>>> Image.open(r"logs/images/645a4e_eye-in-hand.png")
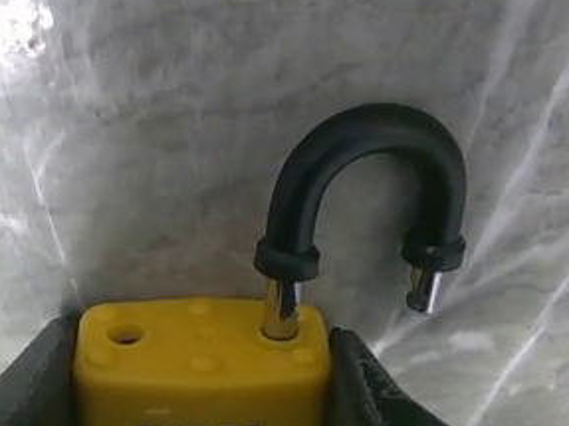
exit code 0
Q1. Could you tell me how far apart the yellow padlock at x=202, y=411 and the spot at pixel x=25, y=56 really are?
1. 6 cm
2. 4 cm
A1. 1

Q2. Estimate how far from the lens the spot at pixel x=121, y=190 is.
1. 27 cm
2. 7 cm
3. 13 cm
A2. 3

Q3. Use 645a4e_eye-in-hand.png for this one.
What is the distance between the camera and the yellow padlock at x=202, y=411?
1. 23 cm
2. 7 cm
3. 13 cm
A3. 3

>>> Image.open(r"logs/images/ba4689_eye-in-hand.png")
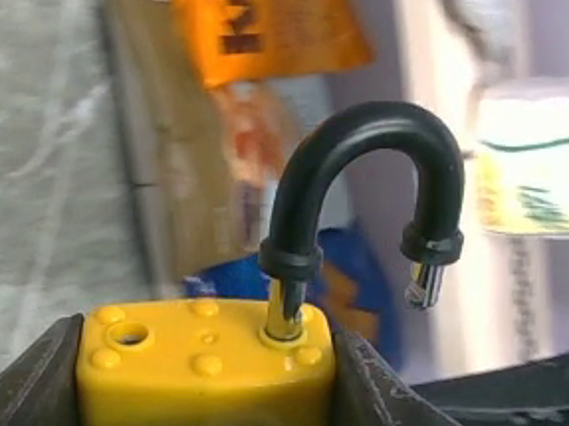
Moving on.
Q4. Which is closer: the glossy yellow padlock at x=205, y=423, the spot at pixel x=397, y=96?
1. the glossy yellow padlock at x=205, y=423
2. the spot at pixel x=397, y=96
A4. 1

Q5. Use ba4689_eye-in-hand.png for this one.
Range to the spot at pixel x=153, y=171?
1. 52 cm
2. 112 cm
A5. 1

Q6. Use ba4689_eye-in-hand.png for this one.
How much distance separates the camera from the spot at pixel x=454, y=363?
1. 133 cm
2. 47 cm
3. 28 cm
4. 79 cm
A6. 2

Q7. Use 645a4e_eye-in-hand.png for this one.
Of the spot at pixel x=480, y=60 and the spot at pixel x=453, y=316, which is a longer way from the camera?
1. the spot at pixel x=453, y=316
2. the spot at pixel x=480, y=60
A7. 1

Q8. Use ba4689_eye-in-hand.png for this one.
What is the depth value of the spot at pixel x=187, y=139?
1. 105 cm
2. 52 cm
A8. 2

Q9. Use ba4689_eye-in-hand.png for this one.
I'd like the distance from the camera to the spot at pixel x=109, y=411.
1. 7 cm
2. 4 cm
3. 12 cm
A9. 3

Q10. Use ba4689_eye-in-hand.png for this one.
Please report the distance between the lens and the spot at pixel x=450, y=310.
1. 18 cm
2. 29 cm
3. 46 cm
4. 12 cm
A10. 3

